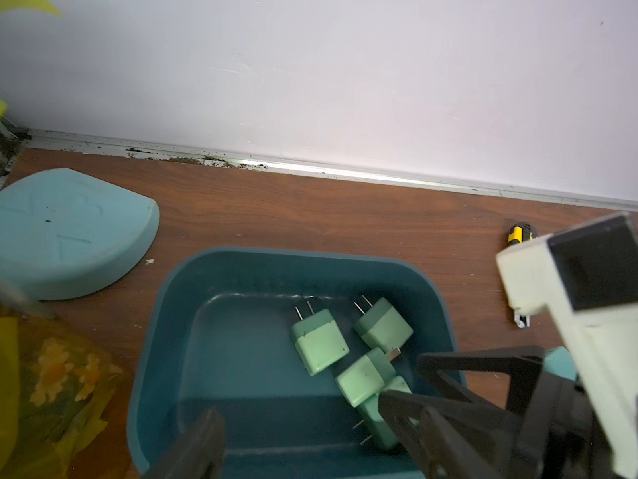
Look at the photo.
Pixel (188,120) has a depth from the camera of 35.6cm.
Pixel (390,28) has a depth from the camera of 28.8cm.
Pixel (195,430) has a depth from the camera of 7.6cm.
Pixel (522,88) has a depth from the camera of 34.4cm.
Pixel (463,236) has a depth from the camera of 39.7cm.
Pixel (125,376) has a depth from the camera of 22.0cm.
